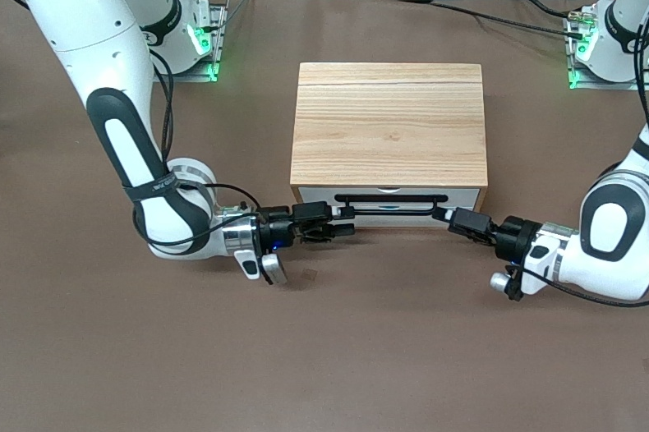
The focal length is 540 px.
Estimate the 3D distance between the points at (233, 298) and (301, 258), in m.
0.159
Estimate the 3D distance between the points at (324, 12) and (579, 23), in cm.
61.6
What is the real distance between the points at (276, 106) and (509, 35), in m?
0.591
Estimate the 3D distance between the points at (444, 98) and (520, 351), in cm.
51.0
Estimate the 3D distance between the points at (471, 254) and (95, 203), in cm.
81.7
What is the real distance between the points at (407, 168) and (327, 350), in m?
0.390
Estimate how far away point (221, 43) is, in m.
1.303
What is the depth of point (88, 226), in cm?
114.7
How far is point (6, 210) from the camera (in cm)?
116.4
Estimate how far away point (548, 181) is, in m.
1.181
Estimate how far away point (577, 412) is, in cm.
101.9
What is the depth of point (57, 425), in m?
1.009
